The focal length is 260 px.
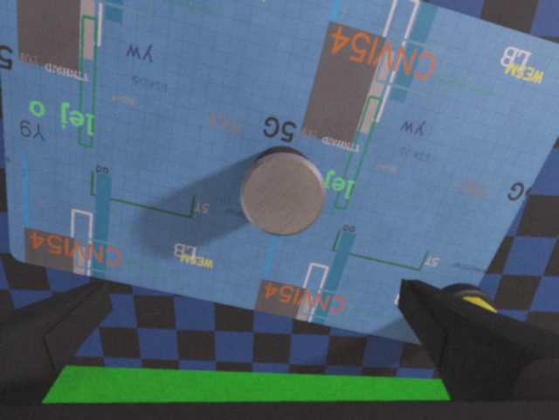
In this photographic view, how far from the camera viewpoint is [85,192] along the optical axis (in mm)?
332

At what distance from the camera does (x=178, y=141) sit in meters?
0.315

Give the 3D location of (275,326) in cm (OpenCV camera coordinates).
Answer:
(-0.6, 17.5, 39.5)

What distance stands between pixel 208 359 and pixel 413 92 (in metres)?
0.467

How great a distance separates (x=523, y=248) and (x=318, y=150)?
1.031 ft

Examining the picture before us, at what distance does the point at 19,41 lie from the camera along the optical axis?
284 mm

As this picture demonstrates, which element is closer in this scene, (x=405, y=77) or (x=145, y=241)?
(x=405, y=77)

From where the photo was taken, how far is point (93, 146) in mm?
316

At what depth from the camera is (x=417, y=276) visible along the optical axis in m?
0.370

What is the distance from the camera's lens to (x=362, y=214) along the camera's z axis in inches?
13.50

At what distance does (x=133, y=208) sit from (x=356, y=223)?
0.291m

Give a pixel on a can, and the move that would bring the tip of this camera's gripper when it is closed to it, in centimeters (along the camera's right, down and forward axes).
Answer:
(282, 192), offset (1.2, -4.6, 12.3)

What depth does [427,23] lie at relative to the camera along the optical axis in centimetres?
28.1

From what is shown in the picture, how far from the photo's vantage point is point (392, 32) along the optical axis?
0.283 meters

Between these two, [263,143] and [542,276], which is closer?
[263,143]

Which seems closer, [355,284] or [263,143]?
[263,143]

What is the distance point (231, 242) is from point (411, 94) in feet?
0.932

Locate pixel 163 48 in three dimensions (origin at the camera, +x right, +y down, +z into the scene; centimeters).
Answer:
(-12.6, -17.5, 28.6)
